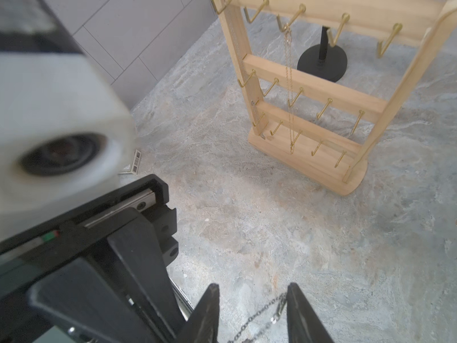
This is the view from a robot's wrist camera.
Q1. Relative to my gripper, is the wooden stand located at (417, 23) on the left or the right?
A1. Right.

Q2. if the hand moves 20cm straight ahead, does it still fall short of the wooden stand located at (417, 23)
Write 1 for yes and 0 for no.
A2. 0

Q3. Which vertical way does the arm shift, in its camera's picture, to aim straight at the wooden stand located at (417, 23)?
A3. Up.

